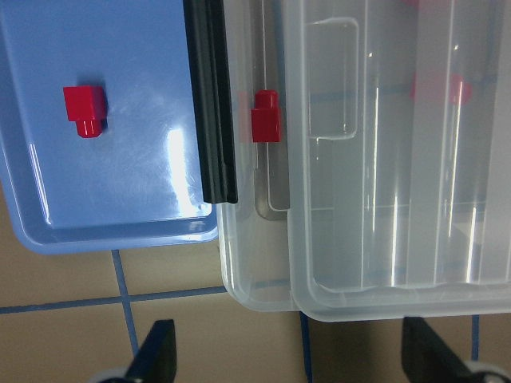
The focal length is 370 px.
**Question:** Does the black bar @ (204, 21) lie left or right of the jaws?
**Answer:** left

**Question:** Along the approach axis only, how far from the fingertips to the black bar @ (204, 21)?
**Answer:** 0.107 m

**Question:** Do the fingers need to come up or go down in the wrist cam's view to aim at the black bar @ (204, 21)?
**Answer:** up

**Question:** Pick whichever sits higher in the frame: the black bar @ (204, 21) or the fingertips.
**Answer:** the black bar @ (204, 21)

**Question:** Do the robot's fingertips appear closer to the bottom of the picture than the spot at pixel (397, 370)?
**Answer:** no

